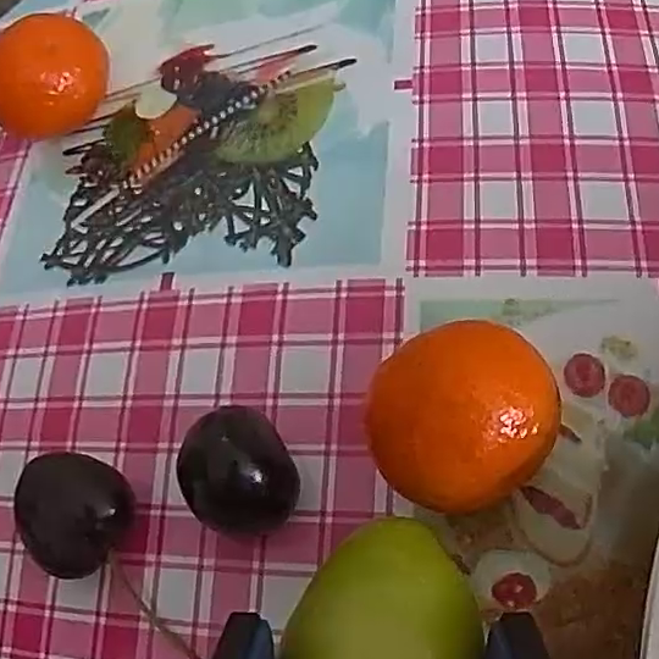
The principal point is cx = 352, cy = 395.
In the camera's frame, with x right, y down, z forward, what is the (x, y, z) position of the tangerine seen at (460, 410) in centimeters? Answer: (1.6, -0.5, 12.9)
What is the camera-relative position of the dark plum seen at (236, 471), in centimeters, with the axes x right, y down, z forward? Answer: (-2.6, 0.7, 14.5)
